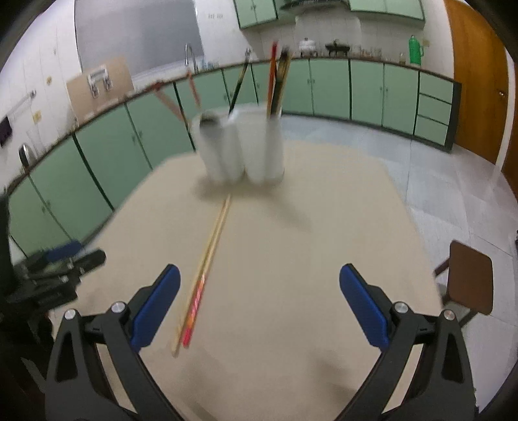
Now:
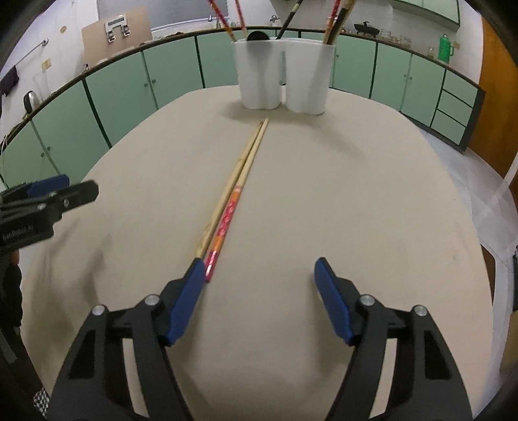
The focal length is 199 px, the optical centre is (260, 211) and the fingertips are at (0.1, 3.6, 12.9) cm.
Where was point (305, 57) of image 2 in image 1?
[254, 135]
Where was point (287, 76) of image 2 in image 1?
[242, 152]
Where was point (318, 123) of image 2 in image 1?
[275, 192]
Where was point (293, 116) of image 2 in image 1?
[253, 188]
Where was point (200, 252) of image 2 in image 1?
[180, 329]
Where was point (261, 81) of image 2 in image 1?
[220, 159]
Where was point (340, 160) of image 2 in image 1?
[287, 236]
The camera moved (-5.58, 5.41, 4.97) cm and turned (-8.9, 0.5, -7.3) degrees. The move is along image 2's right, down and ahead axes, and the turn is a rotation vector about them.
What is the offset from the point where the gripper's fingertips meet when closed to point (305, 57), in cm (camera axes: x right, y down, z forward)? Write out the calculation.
In image 1: (254, 135)
Lens distortion: too large to triangulate
Estimated depth: about 20.7 cm
Right of the camera: about 6.2 cm
Down from the camera: about -21.2 cm
Offset = (right, down, depth) - fingertips = (6.2, -21.2, 20.7) - (0.1, 3.6, 12.9) = (6.1, -24.8, 7.8) cm
Would closing now pinch that exact spot? no
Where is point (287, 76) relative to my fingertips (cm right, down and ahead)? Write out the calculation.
In image 1: (242, 152)
Lens distortion: too large to triangulate
Estimated depth: about 24.6 cm
Right of the camera: about 4.0 cm
Down from the camera: about -20.2 cm
Offset = (right, down, depth) - fingertips = (4.0, -20.2, 24.6) - (0.1, 3.6, 12.9) = (3.9, -23.8, 11.7) cm
Would closing now pinch that exact spot? no
